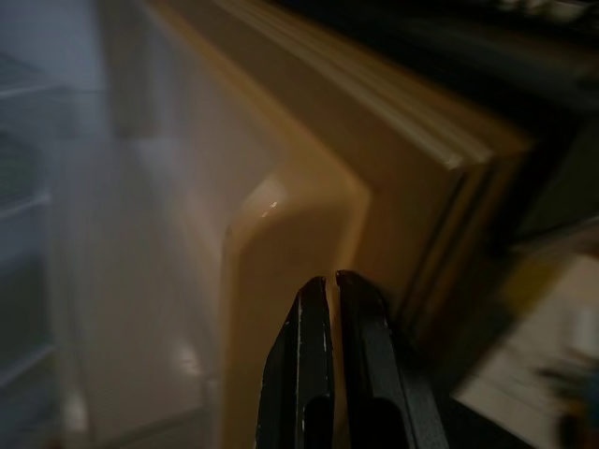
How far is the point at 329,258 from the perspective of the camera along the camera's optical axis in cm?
10.9

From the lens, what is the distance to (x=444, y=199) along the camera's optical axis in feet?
0.26

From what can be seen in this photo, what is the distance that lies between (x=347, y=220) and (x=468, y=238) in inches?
1.22

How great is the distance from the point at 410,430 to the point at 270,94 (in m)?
0.12

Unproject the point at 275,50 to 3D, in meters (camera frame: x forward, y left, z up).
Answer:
(0.142, 0.009, 0.064)

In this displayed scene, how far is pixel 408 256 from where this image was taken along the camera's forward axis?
91 mm

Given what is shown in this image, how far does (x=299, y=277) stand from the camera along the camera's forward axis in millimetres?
111

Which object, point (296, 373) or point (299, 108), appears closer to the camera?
point (296, 373)

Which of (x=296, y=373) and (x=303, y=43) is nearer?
(x=296, y=373)

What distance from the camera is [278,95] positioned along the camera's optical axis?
14.1 centimetres

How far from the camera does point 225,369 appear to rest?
12.8 cm

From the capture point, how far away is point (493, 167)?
7.8cm

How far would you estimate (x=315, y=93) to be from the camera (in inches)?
4.68

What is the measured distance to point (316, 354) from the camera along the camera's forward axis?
0.08 metres

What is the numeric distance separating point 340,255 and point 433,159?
4.0 centimetres

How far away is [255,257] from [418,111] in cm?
5.7

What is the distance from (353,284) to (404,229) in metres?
0.02

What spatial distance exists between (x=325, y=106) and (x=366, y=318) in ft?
0.21

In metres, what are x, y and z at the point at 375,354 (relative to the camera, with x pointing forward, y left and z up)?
(0.073, -0.015, -0.026)

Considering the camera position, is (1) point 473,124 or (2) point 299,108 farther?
(2) point 299,108

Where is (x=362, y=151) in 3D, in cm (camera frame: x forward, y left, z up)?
(10.1, -1.7, 1.8)
